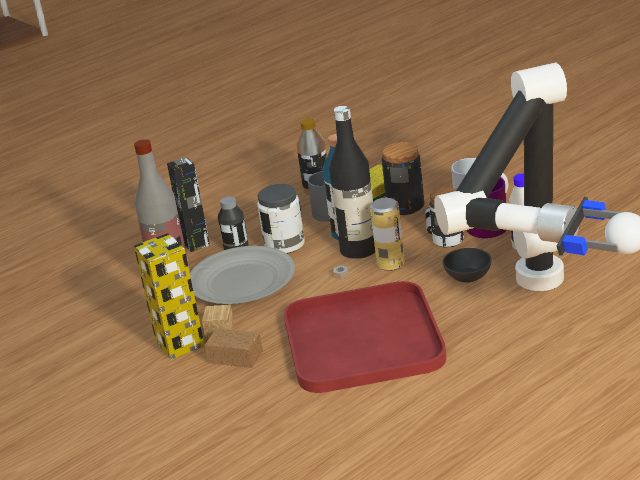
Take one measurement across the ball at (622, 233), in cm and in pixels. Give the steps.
Physical span ≈ 6.0 cm
Endpoints: (622, 212), (622, 253)
Span in pixels = 253 − 212 = 41 px
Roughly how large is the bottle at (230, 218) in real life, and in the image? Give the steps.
Physical span ≈ 10.2 cm
Endpoints: (227, 197), (236, 246)
Span in pixels = √((236 − 227)² + (246 − 197)²) = 50 px
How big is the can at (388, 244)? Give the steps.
Physical span ≈ 14.1 cm
Endpoints: (383, 198), (391, 270)
Span in pixels = √((391 − 383)² + (270 − 198)²) = 72 px
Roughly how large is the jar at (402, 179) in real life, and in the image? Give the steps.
Physical span ≈ 14.6 cm
Endpoints: (399, 142), (406, 214)
Span in pixels = √((406 − 399)² + (214 − 142)²) = 72 px
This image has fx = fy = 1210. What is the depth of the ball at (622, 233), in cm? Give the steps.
Depth = focal length × physical span ÷ span in pixels = 1210 × 6.0 ÷ 41 = 177.1 cm
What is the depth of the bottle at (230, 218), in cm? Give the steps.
Depth = focal length × physical span ÷ span in pixels = 1210 × 10.2 ÷ 50 = 246.8 cm
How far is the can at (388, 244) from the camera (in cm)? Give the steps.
Depth = focal length × physical span ÷ span in pixels = 1210 × 14.1 ÷ 72 = 237.0 cm
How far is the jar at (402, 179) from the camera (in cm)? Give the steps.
Depth = focal length × physical span ÷ span in pixels = 1210 × 14.6 ÷ 72 = 245.4 cm
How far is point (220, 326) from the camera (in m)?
2.15
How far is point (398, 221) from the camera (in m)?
2.26
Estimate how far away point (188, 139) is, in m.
2.94
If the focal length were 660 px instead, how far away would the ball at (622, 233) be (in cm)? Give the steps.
Depth = focal length × physical span ÷ span in pixels = 660 × 6.0 ÷ 41 = 96.6 cm
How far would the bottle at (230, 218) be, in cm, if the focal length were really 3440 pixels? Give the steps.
Depth = focal length × physical span ÷ span in pixels = 3440 × 10.2 ÷ 50 = 701.8 cm
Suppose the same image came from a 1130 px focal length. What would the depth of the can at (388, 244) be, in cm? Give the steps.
Depth = focal length × physical span ÷ span in pixels = 1130 × 14.1 ÷ 72 = 221.3 cm
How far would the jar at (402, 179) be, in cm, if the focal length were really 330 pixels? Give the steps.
Depth = focal length × physical span ÷ span in pixels = 330 × 14.6 ÷ 72 = 66.9 cm
